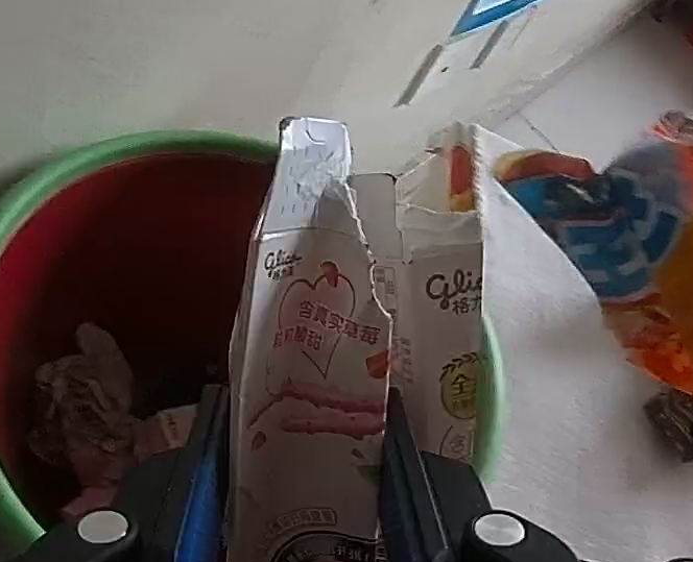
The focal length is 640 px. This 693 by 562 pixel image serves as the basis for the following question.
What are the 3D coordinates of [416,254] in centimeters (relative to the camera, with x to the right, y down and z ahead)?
(1.4, -0.5, 12.5)

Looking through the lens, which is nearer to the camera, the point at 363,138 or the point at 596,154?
the point at 363,138

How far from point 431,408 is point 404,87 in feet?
1.834

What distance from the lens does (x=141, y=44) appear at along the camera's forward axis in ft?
0.902

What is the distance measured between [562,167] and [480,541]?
0.360 feet

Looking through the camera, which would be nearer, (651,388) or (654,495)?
(654,495)

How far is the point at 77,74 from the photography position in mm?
256

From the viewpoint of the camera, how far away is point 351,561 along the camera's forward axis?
0.101 meters

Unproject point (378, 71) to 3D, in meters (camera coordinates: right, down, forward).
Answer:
(0.029, -0.183, 0.543)

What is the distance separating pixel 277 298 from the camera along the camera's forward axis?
0.106 meters

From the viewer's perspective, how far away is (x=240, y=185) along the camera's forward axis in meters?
0.339

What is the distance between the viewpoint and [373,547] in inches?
3.93

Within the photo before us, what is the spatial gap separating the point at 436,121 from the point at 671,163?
29.37 inches

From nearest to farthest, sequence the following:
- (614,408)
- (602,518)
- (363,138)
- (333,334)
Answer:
1. (333,334)
2. (602,518)
3. (614,408)
4. (363,138)

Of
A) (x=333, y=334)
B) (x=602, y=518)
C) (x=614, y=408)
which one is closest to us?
(x=333, y=334)

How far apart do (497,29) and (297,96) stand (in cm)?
39.6

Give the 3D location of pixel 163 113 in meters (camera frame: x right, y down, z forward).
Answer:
(-0.101, -0.093, 0.338)

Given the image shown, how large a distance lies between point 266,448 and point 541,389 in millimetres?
278

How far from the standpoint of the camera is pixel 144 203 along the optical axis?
0.328 meters

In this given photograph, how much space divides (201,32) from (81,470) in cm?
26.8

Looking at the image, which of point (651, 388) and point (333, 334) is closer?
point (333, 334)

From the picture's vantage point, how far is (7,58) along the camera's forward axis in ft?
0.702

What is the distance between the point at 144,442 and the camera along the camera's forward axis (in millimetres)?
378
